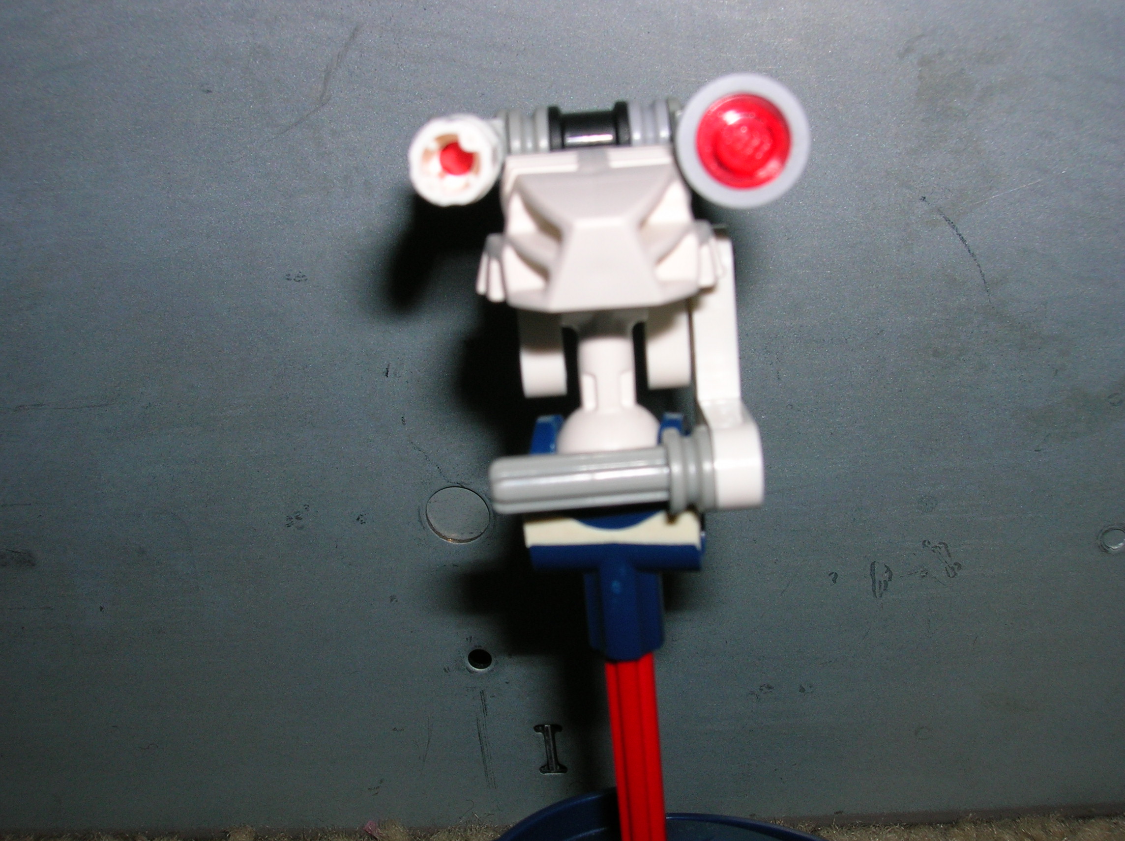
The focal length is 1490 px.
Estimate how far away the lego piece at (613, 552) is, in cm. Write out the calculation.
Edges: (531, 441), (701, 562)
True span ≈ 2.0 cm
Span in the image = sqrt((701 - 531)^2 + (562 - 441)^2) = 209 px
Depth = focal length * true span / span in the image = 1490 * 2.0 / 209 = 14.3 cm
